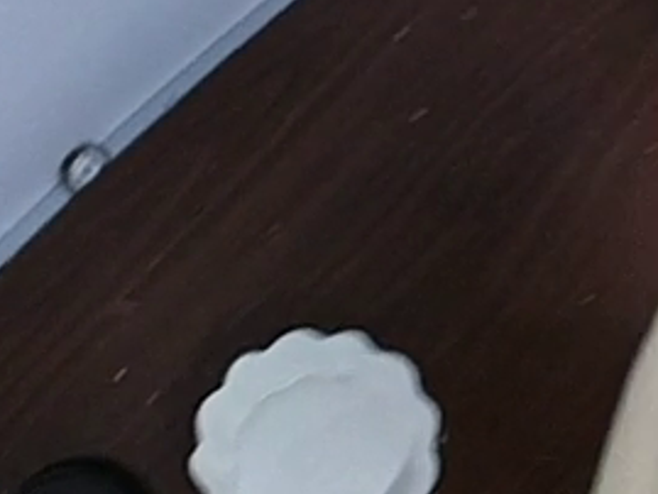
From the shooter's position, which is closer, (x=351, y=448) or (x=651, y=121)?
(x=351, y=448)

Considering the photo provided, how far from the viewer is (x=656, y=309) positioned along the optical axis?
19.40 inches

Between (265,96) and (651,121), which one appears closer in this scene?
(651,121)

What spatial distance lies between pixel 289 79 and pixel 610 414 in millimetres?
345

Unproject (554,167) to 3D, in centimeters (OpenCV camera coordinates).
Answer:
(15.7, -5.5, 55.8)

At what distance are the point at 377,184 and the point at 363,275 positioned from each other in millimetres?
71

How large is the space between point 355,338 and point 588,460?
0.153 meters

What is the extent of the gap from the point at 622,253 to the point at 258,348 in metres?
0.244

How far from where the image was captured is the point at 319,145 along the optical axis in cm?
59.3

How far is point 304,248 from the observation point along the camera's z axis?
550mm

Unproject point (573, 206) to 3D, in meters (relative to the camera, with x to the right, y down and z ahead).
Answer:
(0.165, -0.027, 0.539)

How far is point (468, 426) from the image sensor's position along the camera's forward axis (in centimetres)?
47.2

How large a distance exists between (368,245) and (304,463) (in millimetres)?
154

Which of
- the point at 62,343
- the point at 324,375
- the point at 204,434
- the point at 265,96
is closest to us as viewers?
the point at 204,434

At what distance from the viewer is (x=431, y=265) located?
530 millimetres

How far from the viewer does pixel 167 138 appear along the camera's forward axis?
0.615m

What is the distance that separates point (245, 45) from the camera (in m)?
0.657

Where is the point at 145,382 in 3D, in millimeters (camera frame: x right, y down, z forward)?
(-118, 87, 515)

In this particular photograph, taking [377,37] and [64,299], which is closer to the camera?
[64,299]

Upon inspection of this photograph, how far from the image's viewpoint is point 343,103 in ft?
2.003

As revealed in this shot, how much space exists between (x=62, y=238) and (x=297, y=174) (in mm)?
178

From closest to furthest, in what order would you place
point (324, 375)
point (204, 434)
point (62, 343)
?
point (204, 434)
point (324, 375)
point (62, 343)

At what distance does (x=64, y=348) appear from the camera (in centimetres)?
53.4
